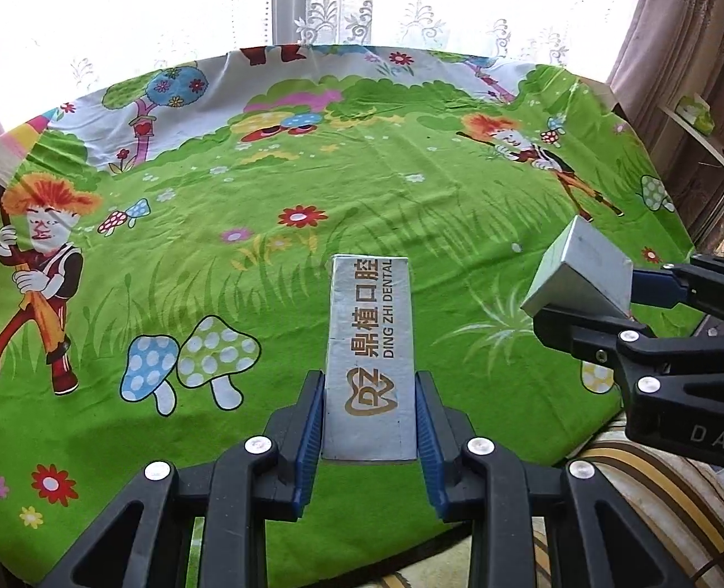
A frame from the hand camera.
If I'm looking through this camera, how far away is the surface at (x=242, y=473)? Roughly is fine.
Roughly 0.07 metres.

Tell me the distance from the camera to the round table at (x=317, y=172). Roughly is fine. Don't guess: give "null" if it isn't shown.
Roughly 0.33 metres.

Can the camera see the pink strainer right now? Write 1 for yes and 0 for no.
0

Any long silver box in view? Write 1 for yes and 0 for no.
1

